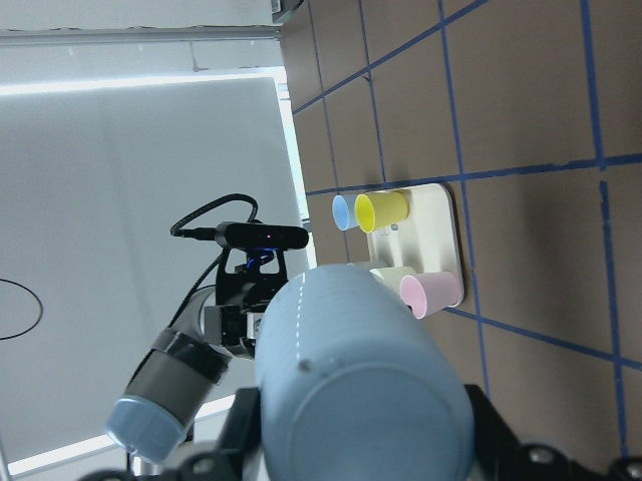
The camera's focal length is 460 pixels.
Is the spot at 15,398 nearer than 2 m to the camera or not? yes
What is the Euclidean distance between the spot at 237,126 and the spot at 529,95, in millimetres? 1335 mm
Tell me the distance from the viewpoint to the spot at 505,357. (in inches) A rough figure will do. 29 in
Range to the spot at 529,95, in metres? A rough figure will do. 0.60 m
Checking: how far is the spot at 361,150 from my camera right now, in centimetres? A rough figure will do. 104 cm
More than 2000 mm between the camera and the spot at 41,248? no
